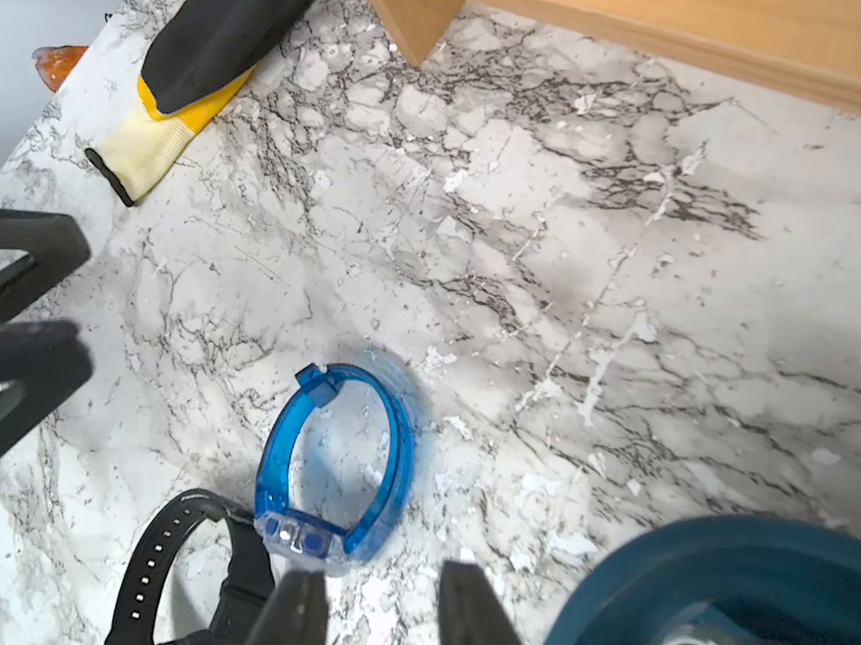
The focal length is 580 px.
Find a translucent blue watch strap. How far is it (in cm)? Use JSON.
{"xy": [299, 534], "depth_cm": 22.4}
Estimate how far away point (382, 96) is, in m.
0.331
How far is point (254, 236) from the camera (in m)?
0.340
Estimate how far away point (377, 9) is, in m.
0.297
